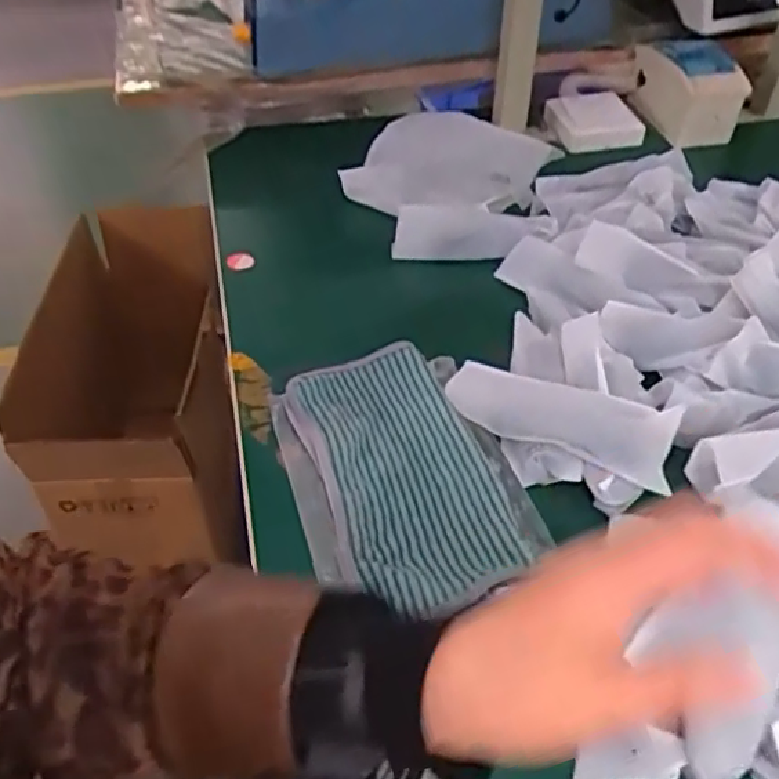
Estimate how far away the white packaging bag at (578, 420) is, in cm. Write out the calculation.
Edges: (445, 393), (673, 444)
Physical size ≈ 15.6 cm
Size in pixels = √((673 − 445)² + (444 − 393)²) = 234 px
Focal length ≈ 780 px
Distance from the camera = focal length × physical size ÷ size in pixels = 780 × 15.6 ÷ 234 = 52.0 cm
